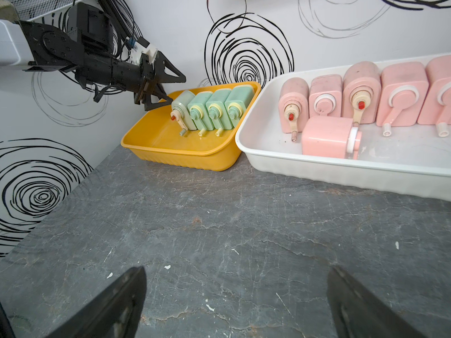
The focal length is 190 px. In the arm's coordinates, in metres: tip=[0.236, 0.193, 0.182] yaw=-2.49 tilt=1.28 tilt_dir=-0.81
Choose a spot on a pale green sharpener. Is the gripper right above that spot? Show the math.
Pale green sharpener: pixel (217, 111)
Spot straight below the gripper: (291, 331)
Error right in the image ≈ -0.088 m
Error up in the image ≈ 0.376 m
Image right, in the arm's axes = (cos(yaw), sin(yaw)) = (cos(-2.49), sin(-2.49)) = (-0.795, -0.606)
Image up, in the arm's axes = (-sin(yaw), cos(yaw)) = (0.606, -0.795)
Move = error right * image right + error up * image up = -0.088 * (-0.795, -0.606) + 0.376 * (0.606, -0.795) = (0.298, -0.246) m
New position = tip + move = (0.236, 0.193) + (0.298, -0.246) = (0.534, -0.053) m
Length of the move = sqrt(0.298^2 + (-0.246)^2) = 0.386 m
Lined up (within 0.02 m)? 0.386 >= 0.02, so no
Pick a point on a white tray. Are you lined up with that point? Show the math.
White tray: pixel (430, 160)
Spot straight below the gripper: (291, 331)
Error right in the image ≈ 0.235 m
Error up in the image ≈ 0.175 m
Image right, in the arm's axes = (cos(yaw), sin(yaw)) = (cos(-2.49), sin(-2.49)) = (-0.795, -0.606)
Image up, in the arm's axes = (-sin(yaw), cos(yaw)) = (0.606, -0.795)
Move = error right * image right + error up * image up = 0.235 * (-0.795, -0.606) + 0.175 * (0.606, -0.795) = (-0.081, -0.282) m
New position = tip + move = (0.236, 0.193) + (-0.081, -0.282) = (0.155, -0.089) m
Length of the move = sqrt((-0.081)^2 + (-0.282)^2) = 0.293 m
Lined up (within 0.02 m)? 0.293 >= 0.02, so no
